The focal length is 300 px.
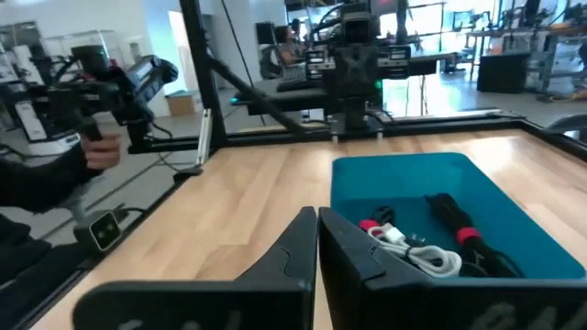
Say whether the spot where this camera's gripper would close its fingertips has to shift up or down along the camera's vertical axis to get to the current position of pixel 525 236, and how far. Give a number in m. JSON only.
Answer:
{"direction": "down", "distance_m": 0.044}

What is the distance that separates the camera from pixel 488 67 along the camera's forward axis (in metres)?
3.661

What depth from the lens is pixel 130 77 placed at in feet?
2.522

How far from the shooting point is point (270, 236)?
403mm

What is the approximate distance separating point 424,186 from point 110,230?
0.454 metres

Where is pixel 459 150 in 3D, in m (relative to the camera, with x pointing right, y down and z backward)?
(0.335, -0.032, -0.591)

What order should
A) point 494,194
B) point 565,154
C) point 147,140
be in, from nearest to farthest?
1. point 494,194
2. point 565,154
3. point 147,140

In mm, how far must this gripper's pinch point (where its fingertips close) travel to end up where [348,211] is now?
337

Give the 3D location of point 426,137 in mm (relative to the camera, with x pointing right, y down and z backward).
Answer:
(312, -69, -686)

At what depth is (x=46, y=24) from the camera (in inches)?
156.20

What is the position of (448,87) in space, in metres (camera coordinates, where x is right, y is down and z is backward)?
(2.260, -1.142, -4.265)

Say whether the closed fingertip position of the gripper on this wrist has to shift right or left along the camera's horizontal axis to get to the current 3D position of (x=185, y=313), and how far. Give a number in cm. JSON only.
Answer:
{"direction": "left", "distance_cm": 2.4}

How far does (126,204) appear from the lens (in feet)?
1.635

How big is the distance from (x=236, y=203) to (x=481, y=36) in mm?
4595

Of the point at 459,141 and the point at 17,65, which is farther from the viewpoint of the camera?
the point at 17,65

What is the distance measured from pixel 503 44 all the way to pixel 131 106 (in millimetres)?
4498

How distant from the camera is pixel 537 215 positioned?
0.374 m

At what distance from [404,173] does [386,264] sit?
1.317ft

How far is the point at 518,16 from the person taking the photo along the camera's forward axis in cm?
356.4

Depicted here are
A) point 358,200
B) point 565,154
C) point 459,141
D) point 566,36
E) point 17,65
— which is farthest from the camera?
point 17,65

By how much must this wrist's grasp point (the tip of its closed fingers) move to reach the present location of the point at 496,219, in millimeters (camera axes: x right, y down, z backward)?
(208, 38, -206)

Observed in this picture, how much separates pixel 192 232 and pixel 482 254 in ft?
1.190

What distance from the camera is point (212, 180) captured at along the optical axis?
0.605 m

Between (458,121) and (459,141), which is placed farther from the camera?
(458,121)

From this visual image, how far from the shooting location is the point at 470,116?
0.732 metres

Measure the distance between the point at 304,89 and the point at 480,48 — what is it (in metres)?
3.976

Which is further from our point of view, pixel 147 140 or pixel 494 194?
pixel 147 140
